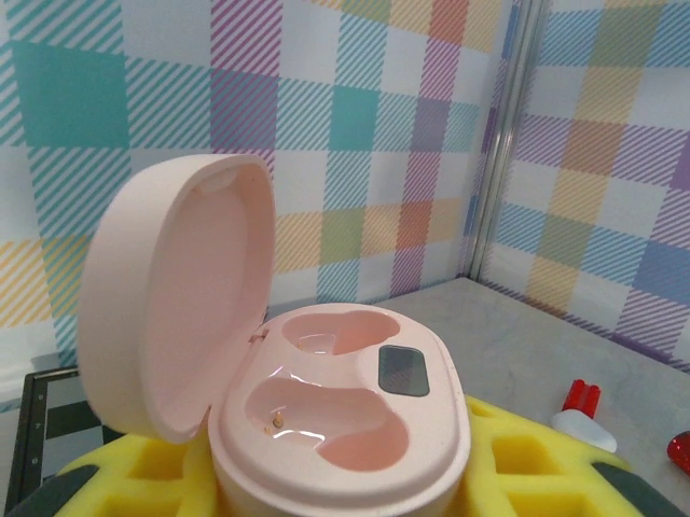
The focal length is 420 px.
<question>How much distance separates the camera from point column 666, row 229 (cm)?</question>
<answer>68 centimetres</answer>
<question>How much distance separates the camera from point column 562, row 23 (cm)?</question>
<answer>75 centimetres</answer>
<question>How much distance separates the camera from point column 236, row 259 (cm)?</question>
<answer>9 centimetres</answer>
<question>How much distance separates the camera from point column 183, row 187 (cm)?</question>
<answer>6 centimetres</answer>
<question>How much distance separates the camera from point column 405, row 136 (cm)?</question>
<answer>70 centimetres</answer>
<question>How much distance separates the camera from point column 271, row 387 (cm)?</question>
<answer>7 centimetres</answer>
